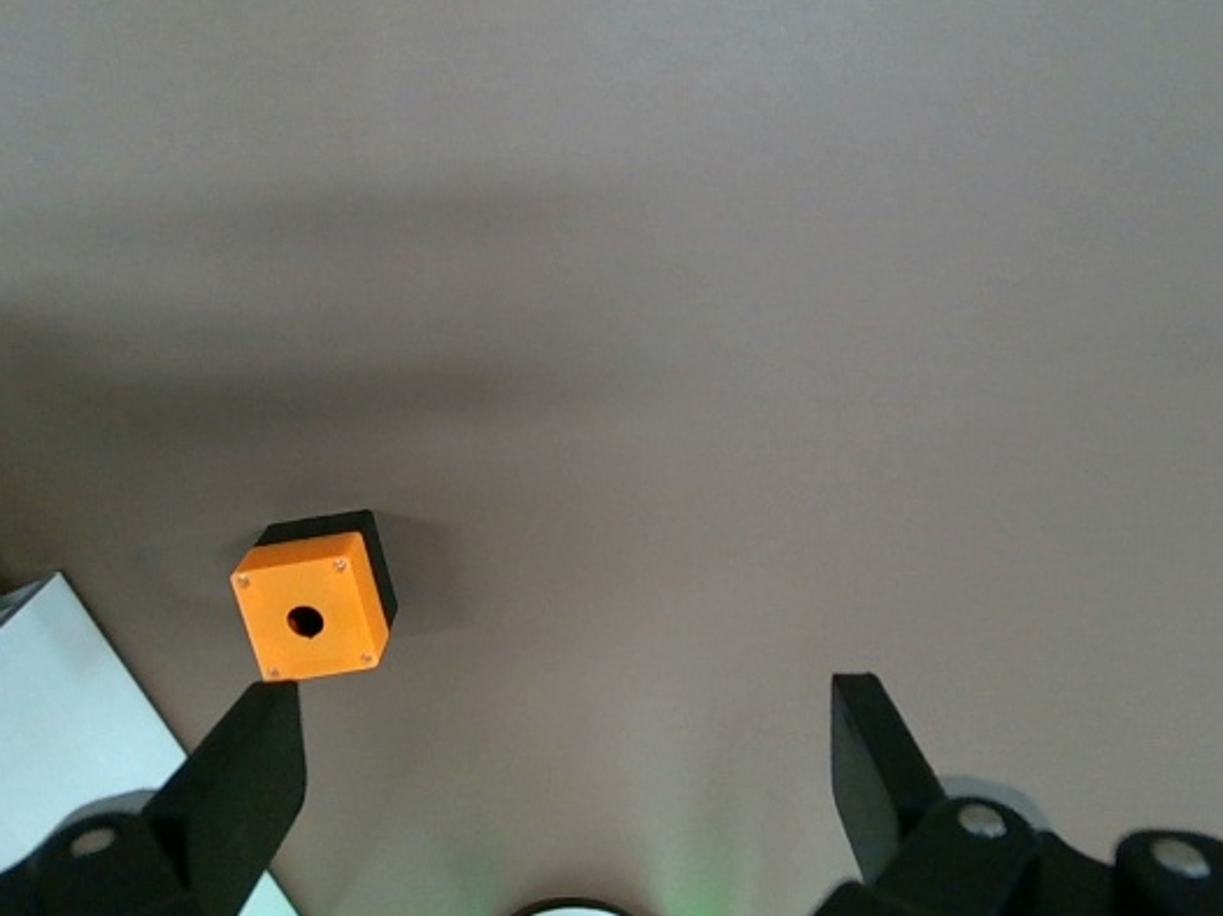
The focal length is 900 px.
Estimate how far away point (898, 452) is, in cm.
58.5
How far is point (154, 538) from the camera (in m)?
0.584
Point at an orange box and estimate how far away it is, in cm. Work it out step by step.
Position in the image: (312, 589)
Edge pixels: (301, 522), (328, 673)
Size in pixels = sqrt((328 - 301)^2 + (673 - 522)^2) = 153 px
Physical size: about 9.5 cm
Distance from the camera = focal length * physical size / size in pixels = 900 * 9.5 / 153 = 55.9 cm
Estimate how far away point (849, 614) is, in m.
0.620
